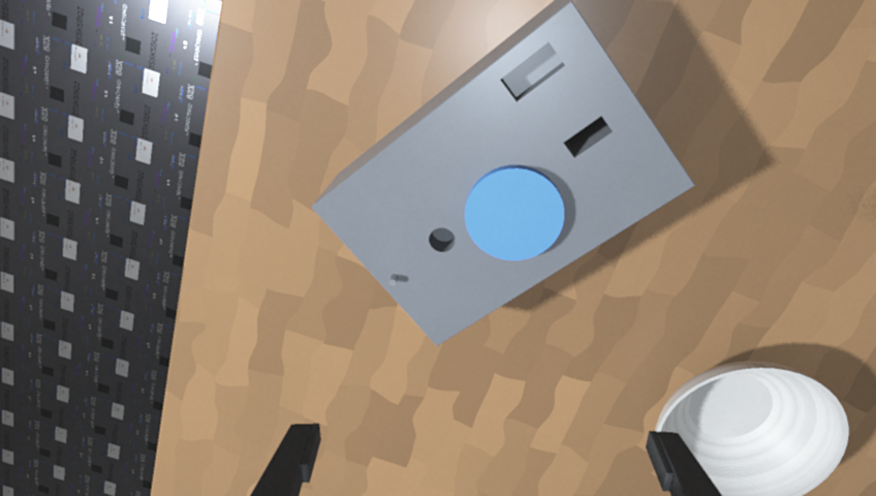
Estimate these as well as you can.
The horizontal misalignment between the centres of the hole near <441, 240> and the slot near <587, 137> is 9.4 cm.
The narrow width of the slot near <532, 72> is 1.4 cm.
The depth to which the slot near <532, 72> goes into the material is 1.3 cm.
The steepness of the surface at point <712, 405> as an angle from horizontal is 0 degrees.
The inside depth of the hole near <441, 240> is 1.5 cm.
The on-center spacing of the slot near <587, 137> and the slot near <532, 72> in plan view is 4.2 cm.
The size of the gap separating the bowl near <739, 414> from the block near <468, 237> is 12.5 cm.
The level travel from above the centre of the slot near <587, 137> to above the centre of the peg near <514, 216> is 5.3 cm.
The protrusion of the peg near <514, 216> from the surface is 0.7 cm.
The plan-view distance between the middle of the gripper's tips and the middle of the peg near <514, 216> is 1.5 cm.
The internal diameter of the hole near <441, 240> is 1.5 cm.
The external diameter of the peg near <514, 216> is 5.1 cm.
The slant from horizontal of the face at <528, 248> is 0 degrees.
